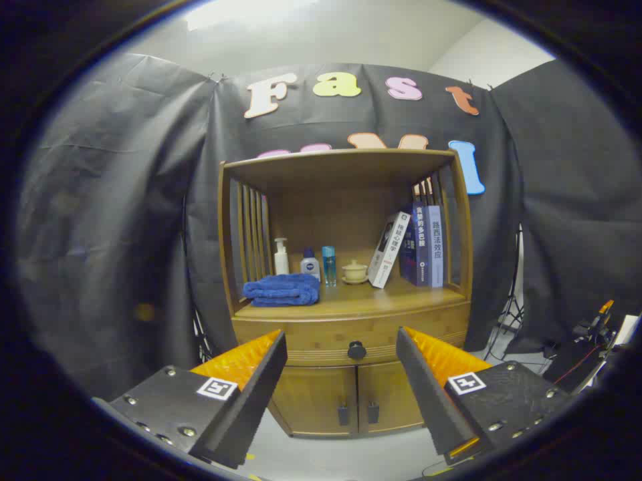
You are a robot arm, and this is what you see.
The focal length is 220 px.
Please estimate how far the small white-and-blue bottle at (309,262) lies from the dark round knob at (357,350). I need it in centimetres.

38.7 cm.

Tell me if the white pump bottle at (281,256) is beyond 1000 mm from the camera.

No.

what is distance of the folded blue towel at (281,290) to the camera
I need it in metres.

0.491 m.

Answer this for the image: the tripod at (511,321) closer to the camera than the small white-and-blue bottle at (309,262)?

No.

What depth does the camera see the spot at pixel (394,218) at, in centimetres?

63.3 cm.

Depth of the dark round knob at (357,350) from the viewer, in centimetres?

39.3 cm.

